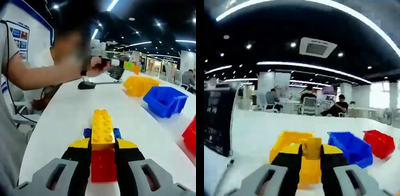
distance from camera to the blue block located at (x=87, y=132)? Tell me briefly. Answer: About 12.9 cm from the camera.
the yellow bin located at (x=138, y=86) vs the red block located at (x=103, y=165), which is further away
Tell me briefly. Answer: the yellow bin
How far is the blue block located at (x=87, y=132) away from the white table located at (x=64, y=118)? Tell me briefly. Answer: Roughly 13.2 cm.
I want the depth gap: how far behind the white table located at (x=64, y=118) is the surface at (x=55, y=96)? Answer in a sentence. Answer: Depth difference is 14.4 cm.
